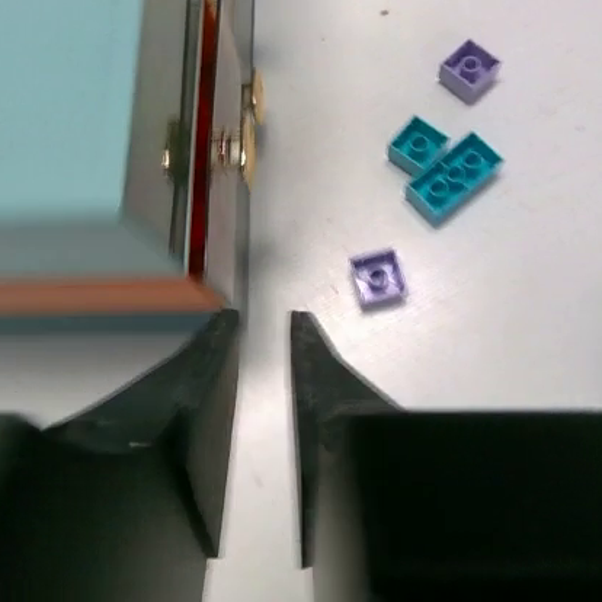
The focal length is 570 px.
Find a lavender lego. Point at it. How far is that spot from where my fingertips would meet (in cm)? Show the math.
Where the fingertips would meet: pixel (263, 322), depth ≈ 14.9 cm
Lavender lego: pixel (467, 74), depth ≈ 42.5 cm
Ahead = object depth - fingertip depth = 42.5 - 14.9 = 27.6 cm
Right of the fingertips ≈ 14.2 cm
Down from the fingertips ≈ -15.4 cm
Distance = sqrt(ahead^2 + right^2 + down^2) = sqrt(27.6^2 + 14.2^2 + (-15.4)^2) = 34.6 cm
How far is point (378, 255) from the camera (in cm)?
38.9
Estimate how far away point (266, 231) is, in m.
0.426
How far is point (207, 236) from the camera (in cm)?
26.8
